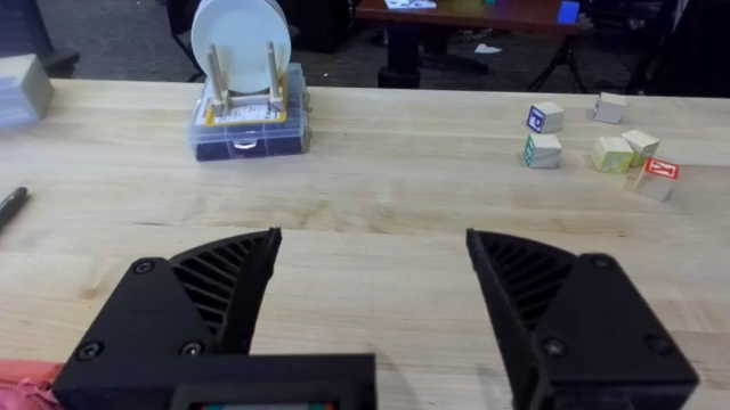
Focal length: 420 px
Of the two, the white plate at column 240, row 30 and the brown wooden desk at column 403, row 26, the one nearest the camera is the white plate.
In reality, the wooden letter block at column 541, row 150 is 38 millimeters wide.
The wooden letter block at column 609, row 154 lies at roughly 463 millimeters from the camera.
